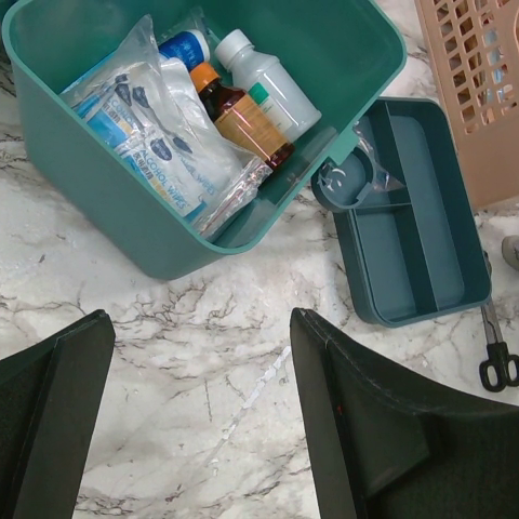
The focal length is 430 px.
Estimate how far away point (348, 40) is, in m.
0.308
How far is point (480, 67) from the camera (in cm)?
43.7
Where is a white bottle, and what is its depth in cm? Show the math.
Position in the image: (258, 72)
Endpoints: (223, 39), (309, 127)
Span in the image = sqrt((309 - 223)^2 + (127 - 39)^2) = 123 px
Actual span ≈ 9.9 cm
Depth = focal length * actual span / span in the image = 430 * 9.9 / 123 = 34.6 cm
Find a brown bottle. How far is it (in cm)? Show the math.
Position in the image: (240, 119)
Endpoints: (194, 68), (279, 165)
Span in the image = sqrt((279 - 194)^2 + (165 - 68)^2) = 129 px
Actual span ≈ 9.9 cm
Depth = focal length * actual span / span in the image = 430 * 9.9 / 129 = 33.0 cm
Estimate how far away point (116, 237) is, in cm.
28.9
